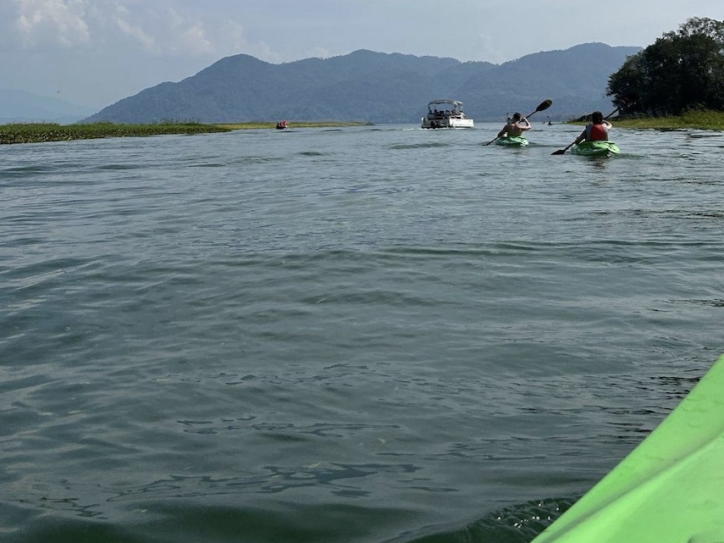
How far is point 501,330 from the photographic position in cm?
589

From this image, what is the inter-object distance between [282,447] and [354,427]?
410 millimetres

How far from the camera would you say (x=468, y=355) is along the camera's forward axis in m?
5.38

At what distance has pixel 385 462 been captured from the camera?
3.92m

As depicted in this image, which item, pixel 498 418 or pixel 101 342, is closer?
pixel 498 418

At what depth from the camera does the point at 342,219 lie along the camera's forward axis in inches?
463

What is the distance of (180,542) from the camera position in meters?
3.30

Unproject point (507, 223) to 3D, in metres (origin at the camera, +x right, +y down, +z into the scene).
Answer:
(1.89, -0.63, 10.70)

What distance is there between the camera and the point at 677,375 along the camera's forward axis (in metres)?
4.82

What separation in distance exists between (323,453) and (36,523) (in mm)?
1286

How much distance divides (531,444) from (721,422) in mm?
1229

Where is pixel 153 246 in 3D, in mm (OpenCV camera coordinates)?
(-2421, -285, 9826)

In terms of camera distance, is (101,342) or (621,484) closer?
(621,484)

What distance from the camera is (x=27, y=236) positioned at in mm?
10905

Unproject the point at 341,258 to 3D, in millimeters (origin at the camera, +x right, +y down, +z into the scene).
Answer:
(-209, -132, 8705)

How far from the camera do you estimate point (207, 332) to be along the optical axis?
6192 millimetres

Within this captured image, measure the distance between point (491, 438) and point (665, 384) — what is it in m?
1.26

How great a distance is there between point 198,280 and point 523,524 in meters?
5.24

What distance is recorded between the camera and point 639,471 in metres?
2.69

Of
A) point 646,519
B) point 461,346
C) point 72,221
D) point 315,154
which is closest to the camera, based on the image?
point 646,519

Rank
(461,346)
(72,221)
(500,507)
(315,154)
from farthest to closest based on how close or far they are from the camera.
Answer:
(315,154) → (72,221) → (461,346) → (500,507)

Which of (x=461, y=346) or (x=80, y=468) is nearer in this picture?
(x=80, y=468)

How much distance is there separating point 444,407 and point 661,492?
6.94 feet
